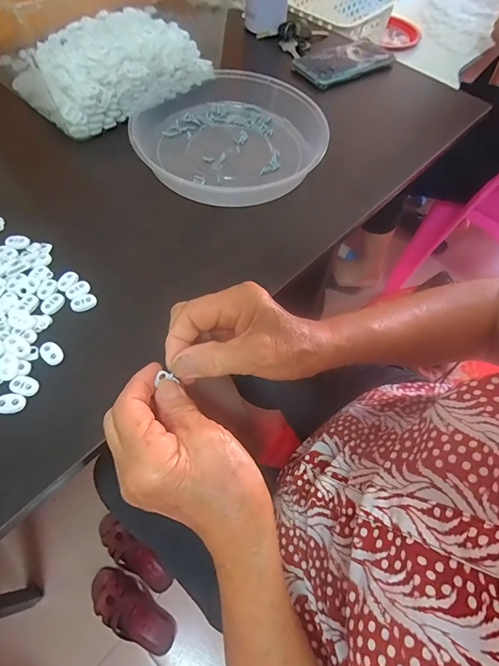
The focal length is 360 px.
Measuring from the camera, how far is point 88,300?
1.107 ft

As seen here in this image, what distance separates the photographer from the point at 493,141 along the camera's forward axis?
27.86 inches

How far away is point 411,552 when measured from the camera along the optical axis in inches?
8.18

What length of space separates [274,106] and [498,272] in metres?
1.191

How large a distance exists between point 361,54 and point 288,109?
227mm

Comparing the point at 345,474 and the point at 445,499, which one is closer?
the point at 445,499

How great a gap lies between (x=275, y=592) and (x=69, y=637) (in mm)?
938

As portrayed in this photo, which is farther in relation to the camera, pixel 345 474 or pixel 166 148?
pixel 166 148

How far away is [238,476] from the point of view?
0.198m

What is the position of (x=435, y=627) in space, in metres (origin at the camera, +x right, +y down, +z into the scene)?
(0.092, 0.146, 0.177)

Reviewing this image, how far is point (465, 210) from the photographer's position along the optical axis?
0.935m

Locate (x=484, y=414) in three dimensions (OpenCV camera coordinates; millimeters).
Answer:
(150, 52, 228)

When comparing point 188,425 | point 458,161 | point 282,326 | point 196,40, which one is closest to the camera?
point 188,425

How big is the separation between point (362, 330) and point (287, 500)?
0.185 meters

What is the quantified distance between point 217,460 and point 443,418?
159mm

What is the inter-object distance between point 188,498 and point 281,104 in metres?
0.514

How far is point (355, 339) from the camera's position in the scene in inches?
10.62

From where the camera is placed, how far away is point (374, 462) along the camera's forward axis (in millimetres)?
293

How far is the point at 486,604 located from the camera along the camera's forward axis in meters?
0.171

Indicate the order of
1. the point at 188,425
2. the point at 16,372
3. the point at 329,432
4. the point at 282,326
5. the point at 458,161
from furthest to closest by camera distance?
the point at 458,161 → the point at 329,432 → the point at 16,372 → the point at 282,326 → the point at 188,425

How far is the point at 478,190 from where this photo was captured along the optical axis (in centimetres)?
84.9

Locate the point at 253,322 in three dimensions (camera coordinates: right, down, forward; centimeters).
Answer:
(0.3, -0.7, 23.7)

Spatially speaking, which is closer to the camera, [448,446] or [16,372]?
[448,446]
